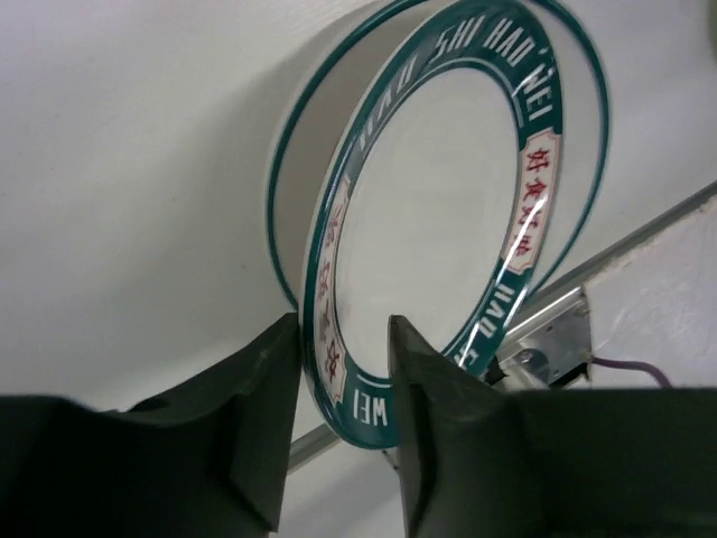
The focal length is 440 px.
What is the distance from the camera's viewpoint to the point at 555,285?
0.329 metres

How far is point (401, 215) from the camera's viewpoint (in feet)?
0.740

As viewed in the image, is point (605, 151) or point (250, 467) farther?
point (605, 151)

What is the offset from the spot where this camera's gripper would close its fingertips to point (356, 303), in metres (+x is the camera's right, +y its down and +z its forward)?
(0.003, -0.001, 0.092)

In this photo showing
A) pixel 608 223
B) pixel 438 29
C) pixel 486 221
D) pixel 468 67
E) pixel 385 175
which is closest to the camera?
pixel 438 29

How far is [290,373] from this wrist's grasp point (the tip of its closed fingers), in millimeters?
30

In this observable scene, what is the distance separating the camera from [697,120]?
0.300 metres

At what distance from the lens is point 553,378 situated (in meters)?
0.376

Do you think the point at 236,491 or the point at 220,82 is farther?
the point at 220,82

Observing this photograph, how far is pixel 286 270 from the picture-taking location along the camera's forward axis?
0.748 feet

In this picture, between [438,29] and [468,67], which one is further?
[468,67]

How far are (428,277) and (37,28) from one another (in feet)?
0.662

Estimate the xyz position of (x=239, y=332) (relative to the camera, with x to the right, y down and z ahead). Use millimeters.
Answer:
(-66, 31, 236)

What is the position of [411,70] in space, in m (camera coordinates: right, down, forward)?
(0.019, -0.078, 0.165)

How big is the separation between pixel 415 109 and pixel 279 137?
0.062m

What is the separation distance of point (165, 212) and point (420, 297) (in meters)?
0.145

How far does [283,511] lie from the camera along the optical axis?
0.326m

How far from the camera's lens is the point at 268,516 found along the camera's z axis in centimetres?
9.8

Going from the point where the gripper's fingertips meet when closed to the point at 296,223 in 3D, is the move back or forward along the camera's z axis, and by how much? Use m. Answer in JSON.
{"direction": "forward", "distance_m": 0.067}

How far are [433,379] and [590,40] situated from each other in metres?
0.228

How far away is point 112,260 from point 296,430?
0.534 feet

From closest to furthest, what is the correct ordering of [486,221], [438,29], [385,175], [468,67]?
[438,29] → [468,67] → [385,175] → [486,221]

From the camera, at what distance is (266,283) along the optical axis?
22.8cm

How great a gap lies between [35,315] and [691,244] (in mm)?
457

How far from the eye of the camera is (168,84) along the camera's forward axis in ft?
0.555

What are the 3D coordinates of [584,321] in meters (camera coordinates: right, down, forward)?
(0.182, 0.037, 0.355)

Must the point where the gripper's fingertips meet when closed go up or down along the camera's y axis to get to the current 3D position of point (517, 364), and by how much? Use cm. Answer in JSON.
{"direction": "down", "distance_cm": 5.3}
